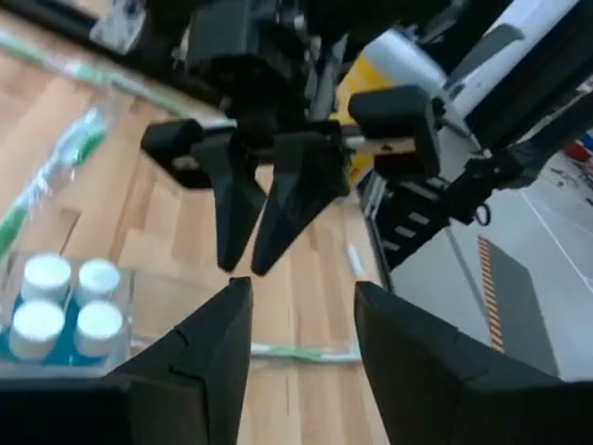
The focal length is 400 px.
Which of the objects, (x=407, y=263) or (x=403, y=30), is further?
(x=407, y=263)

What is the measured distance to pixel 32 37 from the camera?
473 mm

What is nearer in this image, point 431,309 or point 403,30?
point 403,30

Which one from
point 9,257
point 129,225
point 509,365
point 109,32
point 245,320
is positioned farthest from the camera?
point 109,32

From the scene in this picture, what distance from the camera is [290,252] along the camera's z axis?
470mm

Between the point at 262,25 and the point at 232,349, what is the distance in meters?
0.167

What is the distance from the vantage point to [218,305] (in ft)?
0.285

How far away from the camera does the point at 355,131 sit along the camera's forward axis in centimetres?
23.0

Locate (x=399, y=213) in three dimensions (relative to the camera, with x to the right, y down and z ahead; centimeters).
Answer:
(19.0, -1.7, 76.1)

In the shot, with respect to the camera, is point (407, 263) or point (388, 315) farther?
point (407, 263)

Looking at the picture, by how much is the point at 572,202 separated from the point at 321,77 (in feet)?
19.613

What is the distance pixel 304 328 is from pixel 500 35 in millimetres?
2422

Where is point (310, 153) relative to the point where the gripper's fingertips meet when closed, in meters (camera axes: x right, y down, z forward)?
(0.005, -0.058, 0.113)

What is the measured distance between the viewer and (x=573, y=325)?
2.831m

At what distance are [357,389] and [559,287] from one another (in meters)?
3.369

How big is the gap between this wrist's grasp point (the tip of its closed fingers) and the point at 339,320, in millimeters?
343

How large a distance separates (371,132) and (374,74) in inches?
11.79

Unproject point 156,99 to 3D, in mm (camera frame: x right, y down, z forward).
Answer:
(-188, -164, 523)

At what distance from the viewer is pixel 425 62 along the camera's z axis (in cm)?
49.5

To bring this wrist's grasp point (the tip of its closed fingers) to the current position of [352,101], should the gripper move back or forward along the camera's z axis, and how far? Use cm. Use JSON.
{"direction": "forward", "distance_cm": 9.9}

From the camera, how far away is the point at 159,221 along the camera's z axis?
0.394 metres

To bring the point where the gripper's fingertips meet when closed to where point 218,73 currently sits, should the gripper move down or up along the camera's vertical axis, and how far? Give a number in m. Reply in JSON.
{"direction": "up", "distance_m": 0.101}

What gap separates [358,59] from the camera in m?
0.500

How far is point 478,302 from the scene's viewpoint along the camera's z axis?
236.2 centimetres

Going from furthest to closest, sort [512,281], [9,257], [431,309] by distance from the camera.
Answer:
[512,281] → [431,309] → [9,257]

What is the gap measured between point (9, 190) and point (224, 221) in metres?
0.226

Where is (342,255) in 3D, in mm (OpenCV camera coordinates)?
(58, 42, 521)
